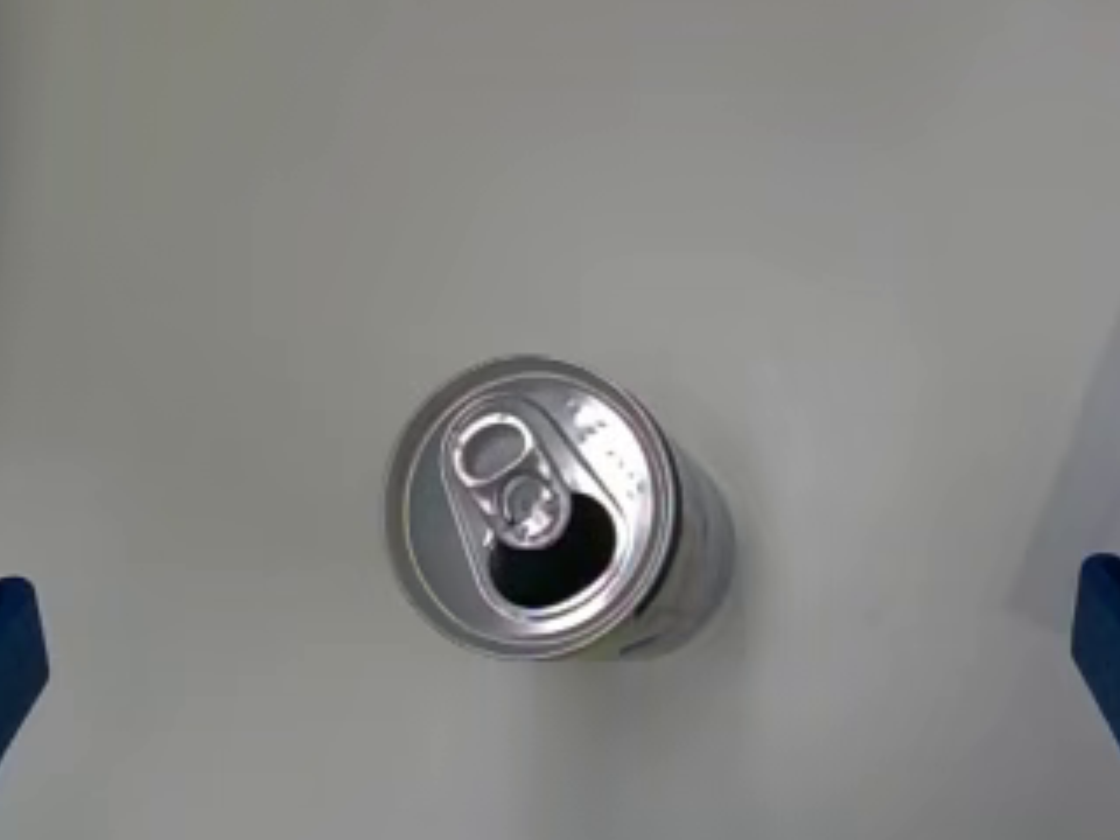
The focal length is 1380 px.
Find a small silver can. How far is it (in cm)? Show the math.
Location: (526, 505)
Edge pixels: (560, 362), (560, 656)
Apparent size = 656 - 362 = 294 px
True size ≈ 5.0 cm
Depth = focal length × true size / apparent size = 1380 × 5.0 / 294 = 23.5 cm
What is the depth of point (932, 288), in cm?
33.9
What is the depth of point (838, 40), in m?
0.363
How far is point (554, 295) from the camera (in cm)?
35.8
